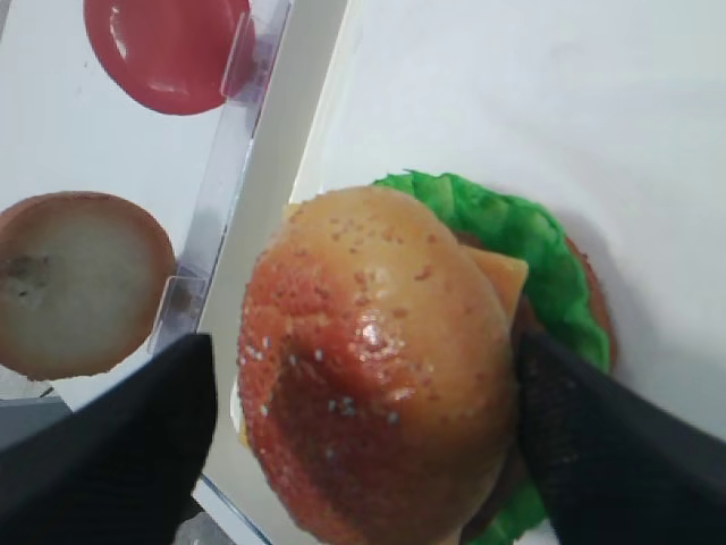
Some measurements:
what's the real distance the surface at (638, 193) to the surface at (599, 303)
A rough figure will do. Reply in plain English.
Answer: The direct distance between the surface at (638, 193) and the surface at (599, 303) works out to 4 cm.
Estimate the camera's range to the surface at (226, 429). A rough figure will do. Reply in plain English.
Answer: The surface at (226, 429) sits 27 cm from the camera.
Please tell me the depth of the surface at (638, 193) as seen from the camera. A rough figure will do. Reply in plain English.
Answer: The distance between the lens and the surface at (638, 193) is 17 cm.
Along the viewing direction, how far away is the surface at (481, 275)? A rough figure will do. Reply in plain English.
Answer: The surface at (481, 275) sits 12 cm from the camera.
